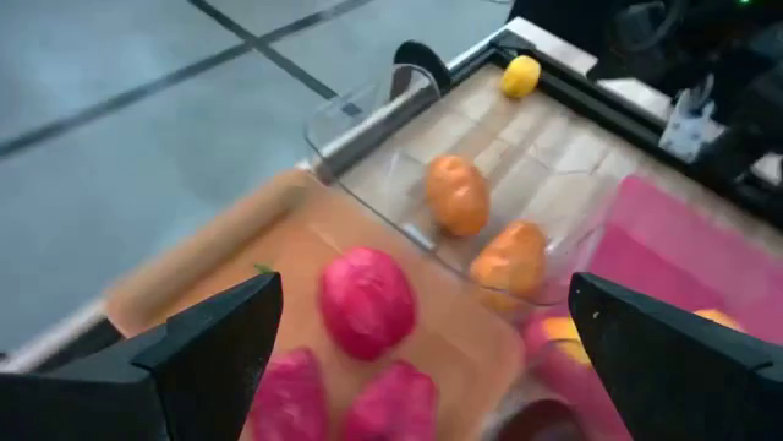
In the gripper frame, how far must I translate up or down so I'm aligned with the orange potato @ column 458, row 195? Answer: In gripper coordinates, the vertical correction needed to align with the orange potato @ column 458, row 195 is 5 centimetres down.
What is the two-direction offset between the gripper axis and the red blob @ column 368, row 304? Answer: In the tool frame, pointing the fingers straight at the red blob @ column 368, row 304 calls for a shift of 3 centimetres to the left and 10 centimetres down.
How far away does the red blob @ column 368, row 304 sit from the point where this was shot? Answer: The distance from the camera to the red blob @ column 368, row 304 is 29 centimetres.
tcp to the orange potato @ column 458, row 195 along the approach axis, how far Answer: Ignoring sideways offset, the orange potato @ column 458, row 195 is ahead of the fingertips along the approach axis by 28 centimetres.
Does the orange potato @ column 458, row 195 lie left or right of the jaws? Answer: To center on the orange potato @ column 458, row 195, the arm must translate right.
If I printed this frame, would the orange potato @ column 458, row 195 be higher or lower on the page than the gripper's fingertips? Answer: The orange potato @ column 458, row 195 is higher in the frame.
